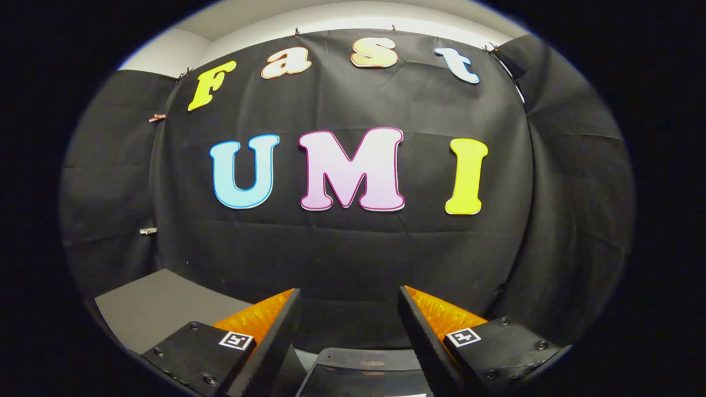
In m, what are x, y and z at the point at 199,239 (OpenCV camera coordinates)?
(-0.728, 0.208, 0.691)

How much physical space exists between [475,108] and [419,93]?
236 mm

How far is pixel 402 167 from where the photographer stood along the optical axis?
0.610 m

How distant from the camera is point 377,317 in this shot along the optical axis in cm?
63.4

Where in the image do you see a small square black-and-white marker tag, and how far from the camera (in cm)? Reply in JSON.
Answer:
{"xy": [463, 337], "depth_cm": 5.3}

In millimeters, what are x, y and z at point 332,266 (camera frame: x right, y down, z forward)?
(-72, 272, 645)

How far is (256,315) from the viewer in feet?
0.281

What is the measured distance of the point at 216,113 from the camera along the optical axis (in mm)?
630

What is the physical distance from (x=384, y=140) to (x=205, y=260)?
3.254 feet

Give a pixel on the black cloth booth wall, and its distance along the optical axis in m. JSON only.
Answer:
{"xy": [345, 253], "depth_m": 0.639}

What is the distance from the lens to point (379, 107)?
60.3 centimetres

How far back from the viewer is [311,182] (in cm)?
63.8

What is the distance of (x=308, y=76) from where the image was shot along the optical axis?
61.0cm

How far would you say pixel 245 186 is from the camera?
0.661 meters

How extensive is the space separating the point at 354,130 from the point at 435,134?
0.900ft

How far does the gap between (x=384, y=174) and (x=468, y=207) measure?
0.321 meters
